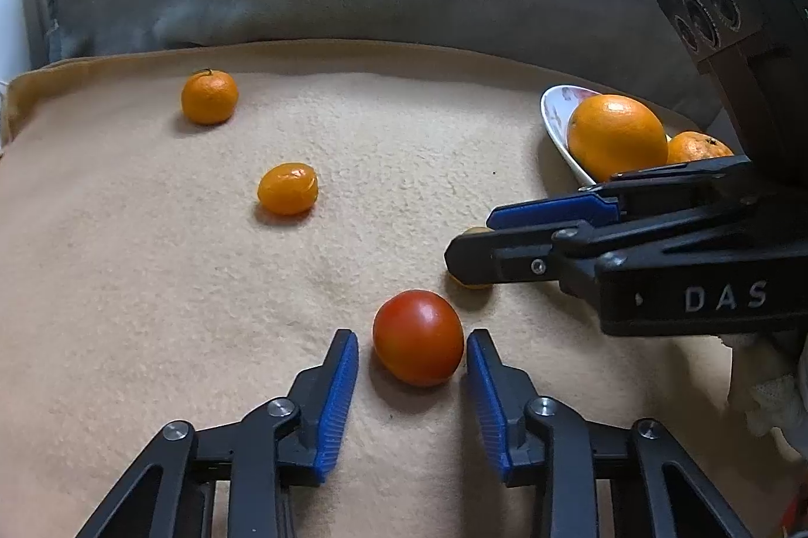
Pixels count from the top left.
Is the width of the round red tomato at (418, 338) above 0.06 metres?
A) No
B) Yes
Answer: A) No
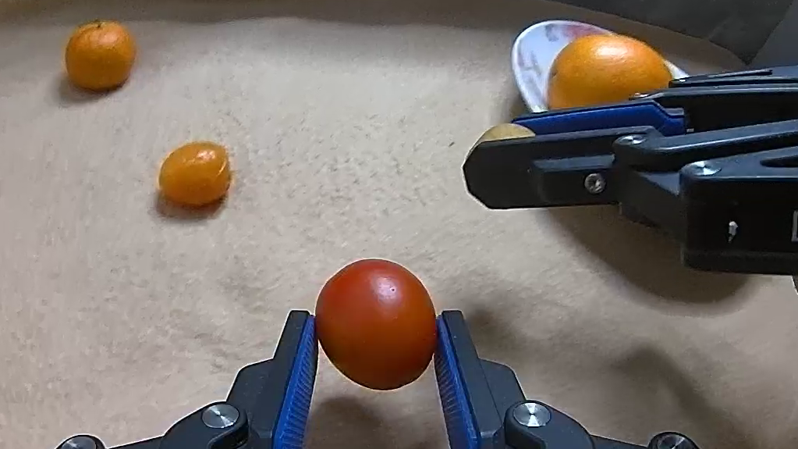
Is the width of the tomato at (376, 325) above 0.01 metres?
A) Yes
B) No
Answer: A) Yes
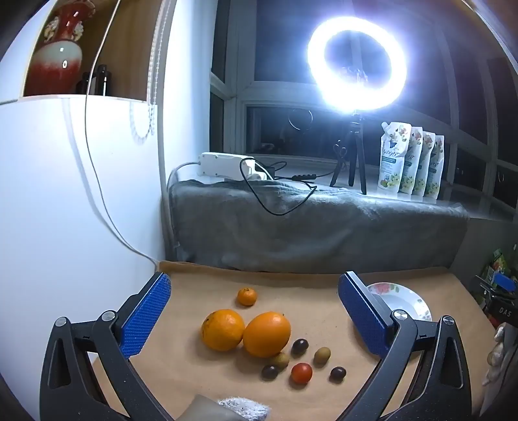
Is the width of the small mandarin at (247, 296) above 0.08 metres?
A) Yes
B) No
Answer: B) No
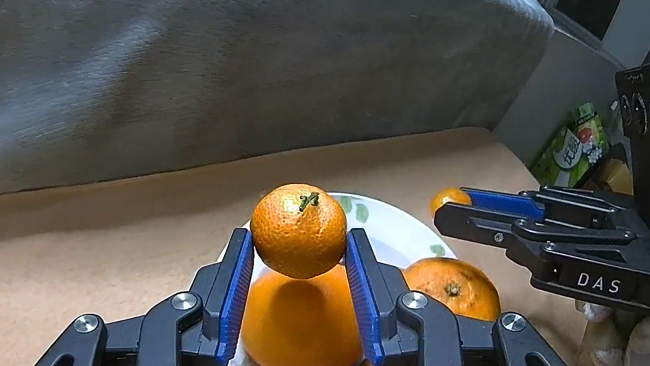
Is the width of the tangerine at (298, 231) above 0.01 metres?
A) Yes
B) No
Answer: A) Yes
